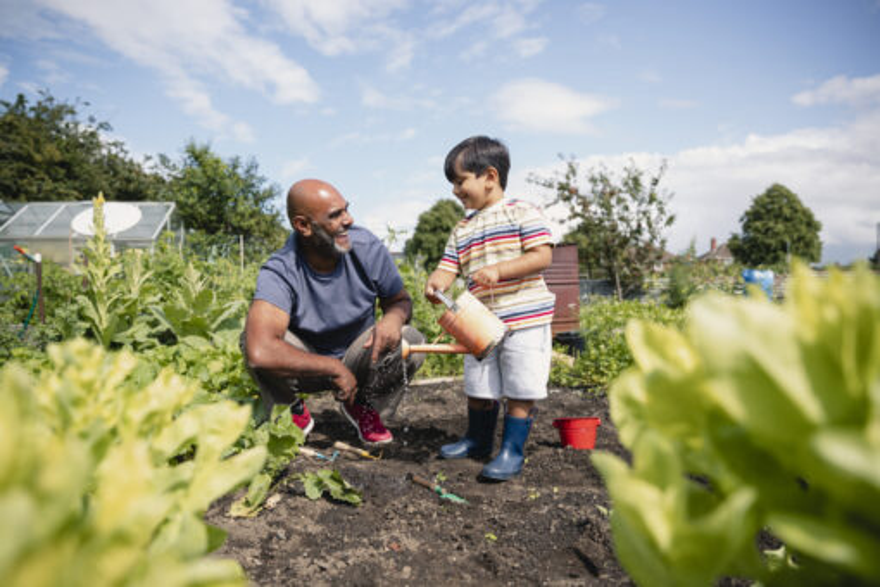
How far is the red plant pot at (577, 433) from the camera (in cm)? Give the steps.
Opposite edges: (552, 425), (600, 425)
Real size: about 25.9 cm
Apparent size = 600 - 552 = 48 px
Focal length: about 520 px
Depth = focal length * real size / apparent size = 520 * 25.9 / 48 = 280.6 cm
